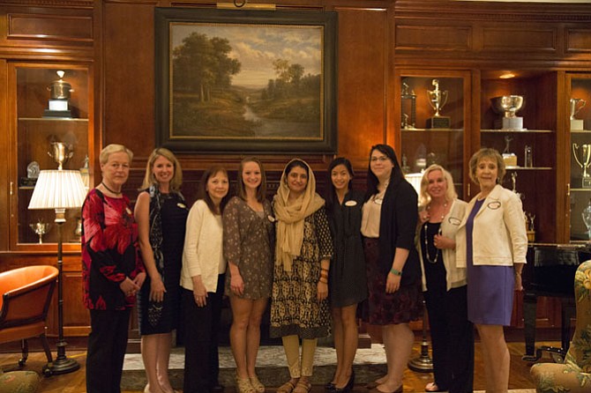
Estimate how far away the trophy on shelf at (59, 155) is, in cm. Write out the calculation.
Edge pixels: (72, 148), (57, 169)
Physical span ≈ 23.1 cm
Span in the image = √((72 − 57)² + (169 − 148)²) = 26 px
Focal length ≈ 530 px
Depth = focal length × physical span ÷ span in the image = 530 × 23.1 ÷ 26 = 470.9 cm
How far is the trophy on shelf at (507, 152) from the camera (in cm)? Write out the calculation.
Edge pixels: (505, 135), (513, 167)
Physical span ≈ 31.4 cm
Span in the image = √((513 − 505)² + (167 − 135)²) = 33 px
Depth = focal length × physical span ÷ span in the image = 530 × 31.4 ÷ 33 = 504.3 cm
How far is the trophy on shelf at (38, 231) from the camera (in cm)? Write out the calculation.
Edge pixels: (30, 222), (42, 243)
Physical span ≈ 21.4 cm
Span in the image = √((42 − 30)² + (243 − 222)²) = 24 px
Depth = focal length × physical span ÷ span in the image = 530 × 21.4 ÷ 24 = 472.6 cm
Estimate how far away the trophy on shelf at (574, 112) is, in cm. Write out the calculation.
Edge pixels: (577, 98), (577, 131)
Physical span ≈ 32.0 cm
Span in the image = 131 − 98 = 33 px
Depth = focal length × physical span ÷ span in the image = 530 × 32.0 ÷ 33 = 513.9 cm
